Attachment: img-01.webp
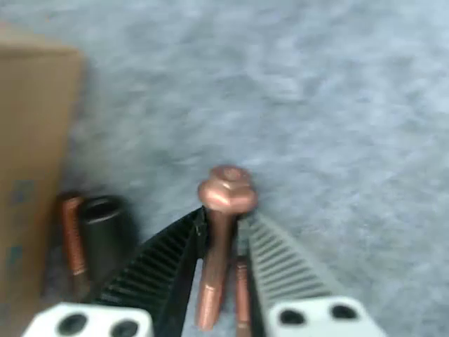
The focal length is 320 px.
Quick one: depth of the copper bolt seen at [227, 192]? Roughly 10.3 centimeters
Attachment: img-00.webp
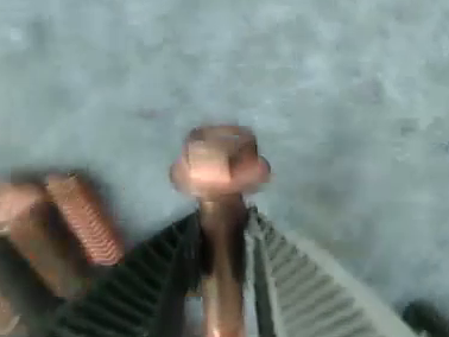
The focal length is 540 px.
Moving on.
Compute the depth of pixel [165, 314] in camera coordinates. Roughly 9.6 centimeters
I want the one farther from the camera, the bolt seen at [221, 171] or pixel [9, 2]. Pixel [9, 2]
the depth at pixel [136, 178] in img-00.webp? Roughly 15.1 centimeters
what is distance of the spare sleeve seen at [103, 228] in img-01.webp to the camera Roughly 11.1 centimeters
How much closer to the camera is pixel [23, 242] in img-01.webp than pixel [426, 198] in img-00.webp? 3.8 centimeters
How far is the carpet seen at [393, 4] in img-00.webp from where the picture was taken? Roughly 12.5 centimeters
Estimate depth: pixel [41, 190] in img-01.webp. Roughly 10.6 centimeters
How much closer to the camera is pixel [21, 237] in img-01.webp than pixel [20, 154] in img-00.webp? 5.0 centimeters
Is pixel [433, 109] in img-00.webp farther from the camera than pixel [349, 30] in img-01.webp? Yep
